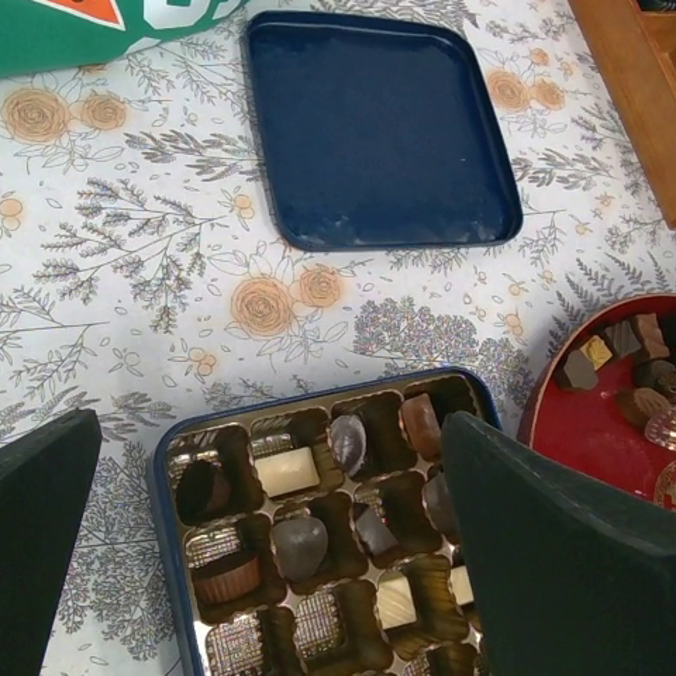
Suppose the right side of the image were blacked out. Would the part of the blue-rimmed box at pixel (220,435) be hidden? no
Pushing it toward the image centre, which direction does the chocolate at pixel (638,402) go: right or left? left
